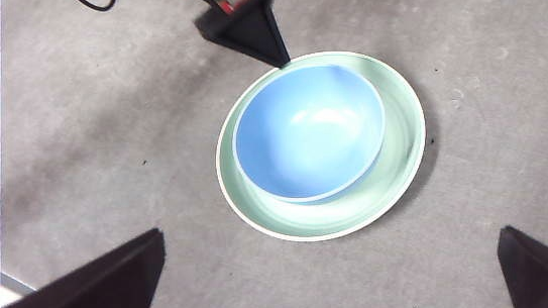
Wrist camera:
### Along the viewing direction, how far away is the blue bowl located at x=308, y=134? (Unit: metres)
0.452 metres

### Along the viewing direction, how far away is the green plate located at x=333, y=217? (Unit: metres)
0.408 metres

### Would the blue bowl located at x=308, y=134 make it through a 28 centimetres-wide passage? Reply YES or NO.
YES

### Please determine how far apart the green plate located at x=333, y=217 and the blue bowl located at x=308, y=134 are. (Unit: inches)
3.5 inches

